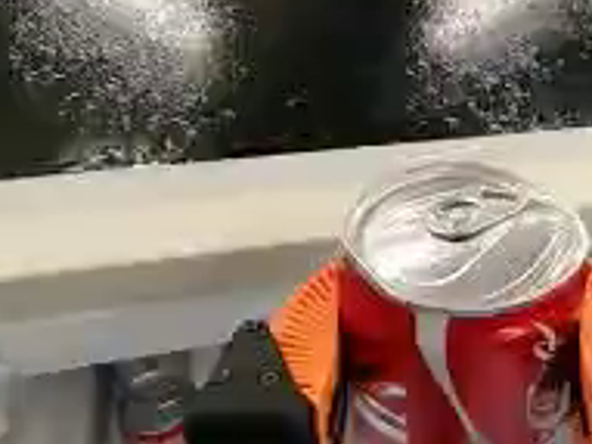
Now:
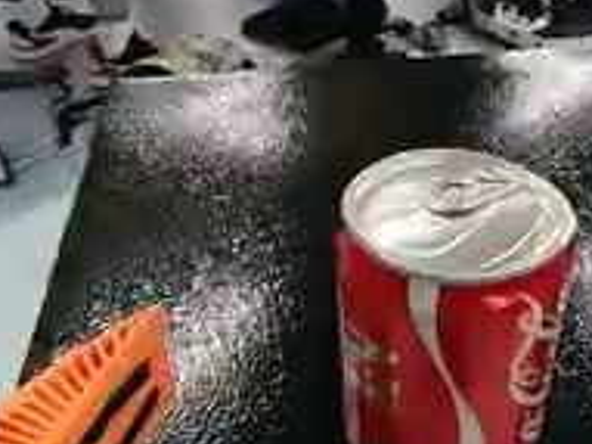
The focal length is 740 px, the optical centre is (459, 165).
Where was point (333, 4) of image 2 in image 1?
out of view
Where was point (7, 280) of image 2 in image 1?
out of view
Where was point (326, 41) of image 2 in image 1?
out of view
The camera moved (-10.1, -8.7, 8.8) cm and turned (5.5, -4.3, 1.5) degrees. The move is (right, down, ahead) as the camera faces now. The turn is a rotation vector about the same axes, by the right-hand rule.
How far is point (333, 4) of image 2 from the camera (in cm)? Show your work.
In image 1: out of view, so can't triangulate
Estimated depth ~ 256.9 cm
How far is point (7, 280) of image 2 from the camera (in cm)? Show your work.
In image 1: out of view, so can't triangulate
Estimated depth ~ 141.9 cm
